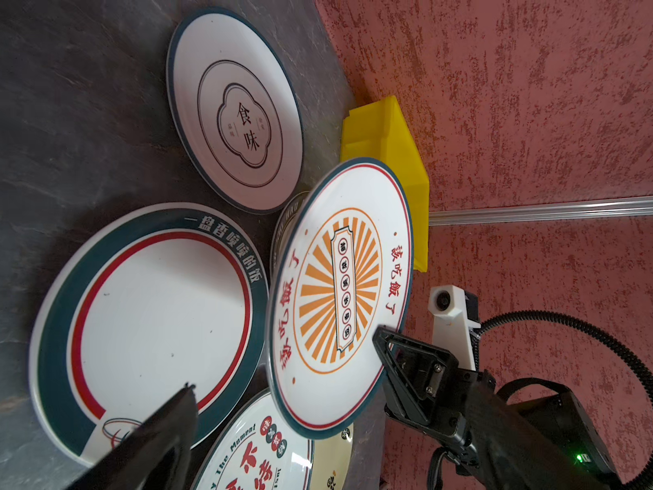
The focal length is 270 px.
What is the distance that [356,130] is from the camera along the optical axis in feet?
1.60

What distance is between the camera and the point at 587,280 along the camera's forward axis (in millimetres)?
698

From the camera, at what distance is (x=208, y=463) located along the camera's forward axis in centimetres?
22.9

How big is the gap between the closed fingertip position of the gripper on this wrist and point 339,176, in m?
0.11

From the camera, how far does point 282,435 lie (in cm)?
34.0

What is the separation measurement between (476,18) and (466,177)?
393 mm

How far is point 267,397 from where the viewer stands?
30.2 centimetres

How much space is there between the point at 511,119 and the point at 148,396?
722mm

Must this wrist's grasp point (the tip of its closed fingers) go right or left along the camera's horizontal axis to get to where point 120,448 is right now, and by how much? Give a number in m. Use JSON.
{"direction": "left", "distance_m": 0.052}

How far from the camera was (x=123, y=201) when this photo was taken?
0.652ft

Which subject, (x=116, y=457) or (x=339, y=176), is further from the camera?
(x=339, y=176)

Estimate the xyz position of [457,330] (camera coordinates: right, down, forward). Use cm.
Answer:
(13.9, 8.4, 28.8)

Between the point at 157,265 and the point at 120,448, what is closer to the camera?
the point at 120,448

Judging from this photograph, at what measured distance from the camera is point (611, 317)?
2.126ft

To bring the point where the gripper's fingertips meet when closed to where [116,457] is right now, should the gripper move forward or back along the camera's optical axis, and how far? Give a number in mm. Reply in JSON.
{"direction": "back", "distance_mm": 28}

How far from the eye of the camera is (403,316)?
0.875 feet

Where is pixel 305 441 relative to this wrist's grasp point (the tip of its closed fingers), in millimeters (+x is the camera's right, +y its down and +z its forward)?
(-28, 189, 267)

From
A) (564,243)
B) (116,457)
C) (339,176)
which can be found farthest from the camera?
(564,243)

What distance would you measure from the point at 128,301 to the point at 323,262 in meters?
0.14

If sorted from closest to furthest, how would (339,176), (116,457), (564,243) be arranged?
(116,457) → (339,176) → (564,243)

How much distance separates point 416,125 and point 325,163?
0.30 m

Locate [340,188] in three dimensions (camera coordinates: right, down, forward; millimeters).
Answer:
(9, -32, 167)

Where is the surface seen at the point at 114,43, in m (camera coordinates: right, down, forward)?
(-0.147, -0.131, 0.194)

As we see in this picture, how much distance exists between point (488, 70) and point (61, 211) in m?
0.62

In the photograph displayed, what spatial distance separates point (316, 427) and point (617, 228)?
0.95 metres

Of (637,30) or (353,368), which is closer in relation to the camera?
(353,368)

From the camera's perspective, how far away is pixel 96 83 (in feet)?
0.61
